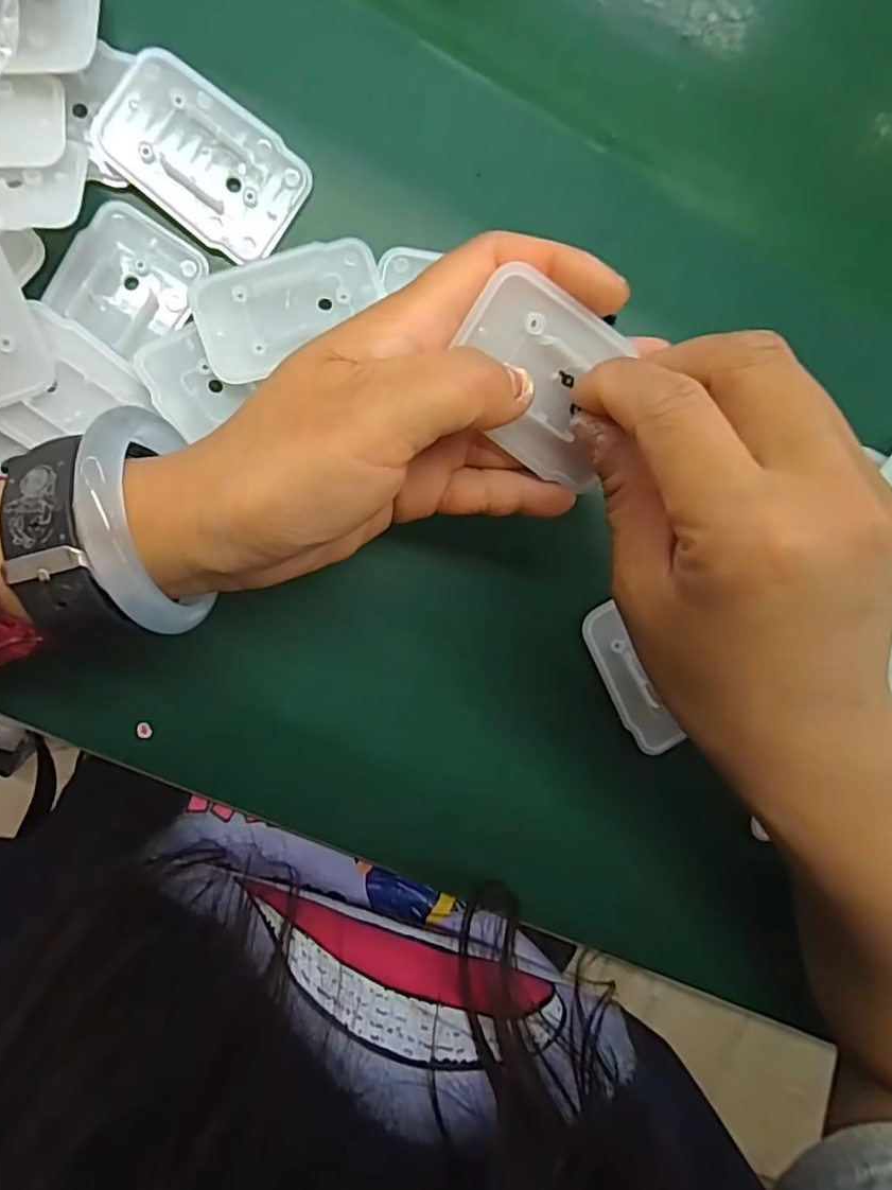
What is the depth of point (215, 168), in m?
0.216
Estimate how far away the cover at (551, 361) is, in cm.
18.6
